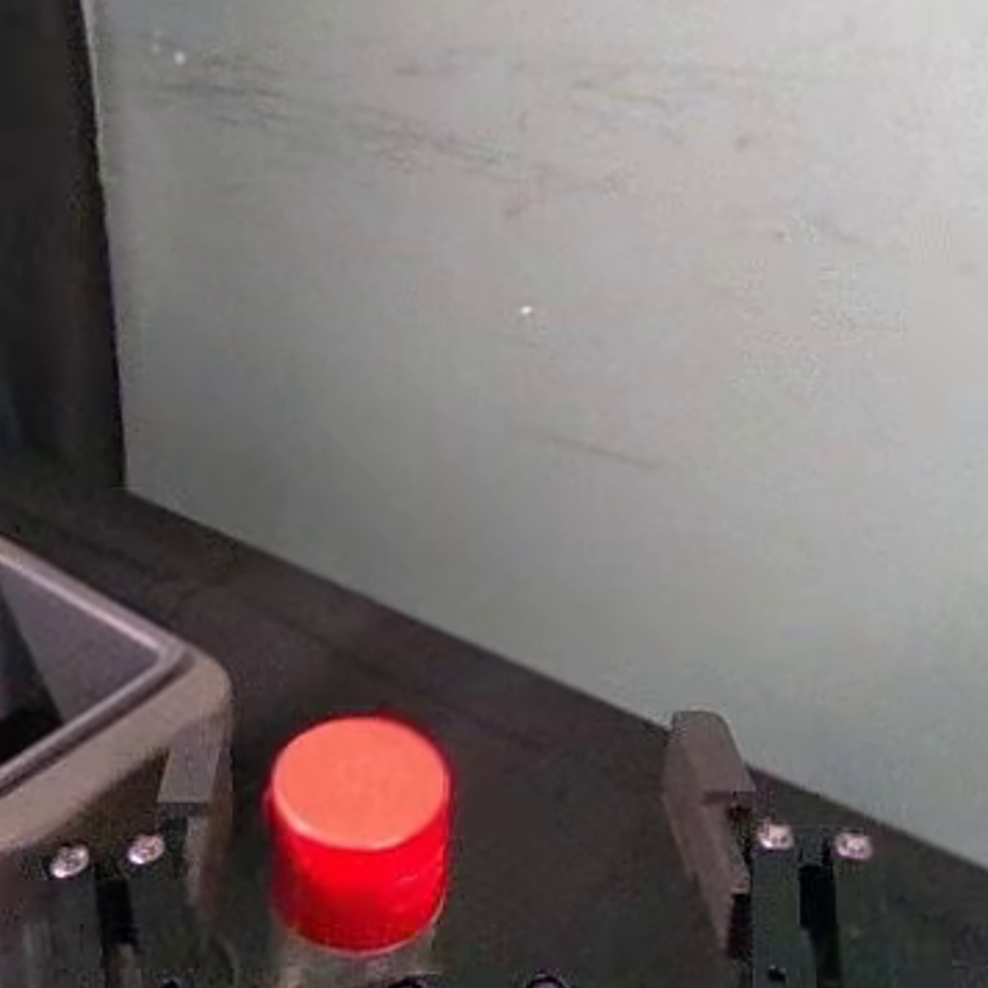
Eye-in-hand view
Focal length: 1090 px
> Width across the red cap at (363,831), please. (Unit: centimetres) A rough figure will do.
3 centimetres
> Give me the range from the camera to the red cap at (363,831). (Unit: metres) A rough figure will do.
0.17 metres
